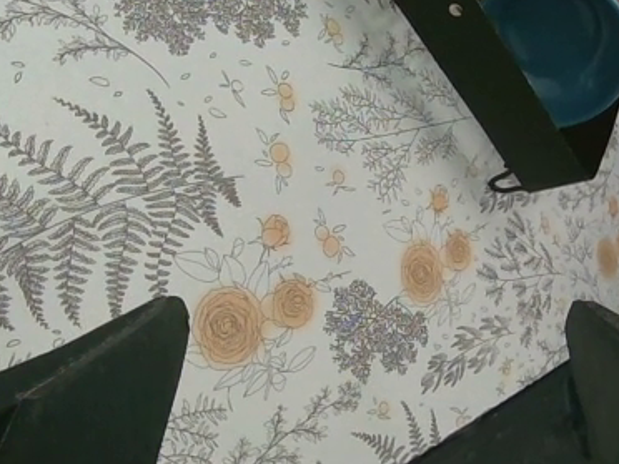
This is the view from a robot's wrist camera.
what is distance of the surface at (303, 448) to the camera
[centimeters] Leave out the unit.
34.7
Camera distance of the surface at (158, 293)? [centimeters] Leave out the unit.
30.8
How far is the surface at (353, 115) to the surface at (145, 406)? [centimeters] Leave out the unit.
29.5
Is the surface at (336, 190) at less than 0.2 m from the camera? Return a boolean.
false
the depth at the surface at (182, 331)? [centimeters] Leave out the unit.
15.3
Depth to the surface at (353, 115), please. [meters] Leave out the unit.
0.399
